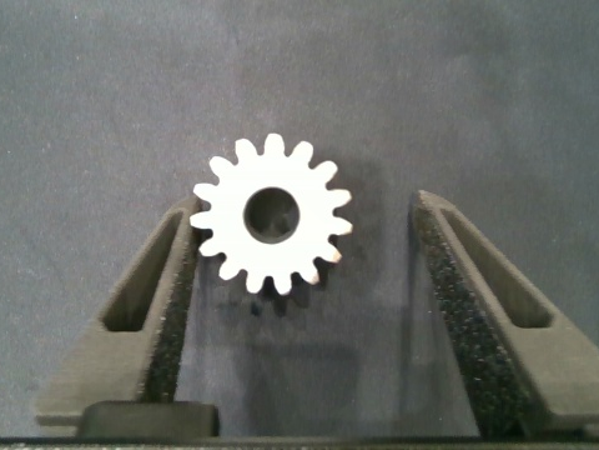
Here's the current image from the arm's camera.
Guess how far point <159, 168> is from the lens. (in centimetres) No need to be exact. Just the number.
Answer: 13
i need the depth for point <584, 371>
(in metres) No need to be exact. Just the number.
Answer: 0.07
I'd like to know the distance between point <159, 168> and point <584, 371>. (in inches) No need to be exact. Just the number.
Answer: 5
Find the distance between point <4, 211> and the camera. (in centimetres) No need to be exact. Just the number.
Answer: 12
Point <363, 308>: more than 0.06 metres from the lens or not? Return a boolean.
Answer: True
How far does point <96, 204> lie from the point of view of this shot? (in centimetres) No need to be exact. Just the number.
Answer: 13
